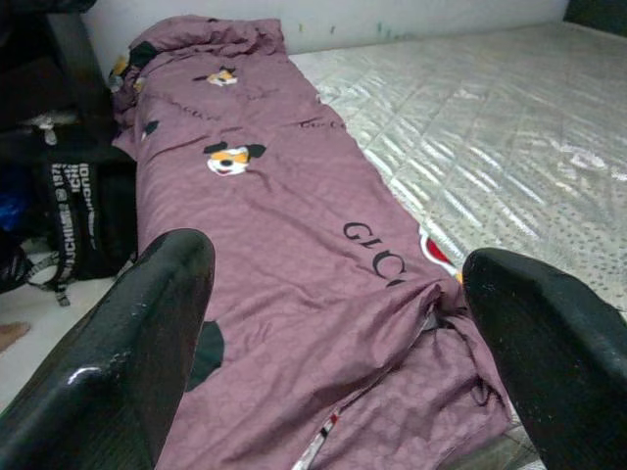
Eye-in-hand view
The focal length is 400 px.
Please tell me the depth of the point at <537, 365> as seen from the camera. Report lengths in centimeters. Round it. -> 7 cm
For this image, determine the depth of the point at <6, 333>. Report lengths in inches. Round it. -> 37 in
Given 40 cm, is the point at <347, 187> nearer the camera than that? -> No
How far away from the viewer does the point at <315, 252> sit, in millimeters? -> 581 mm
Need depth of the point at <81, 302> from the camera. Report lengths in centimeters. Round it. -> 105 cm
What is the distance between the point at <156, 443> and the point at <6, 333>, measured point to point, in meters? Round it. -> 1.15 m
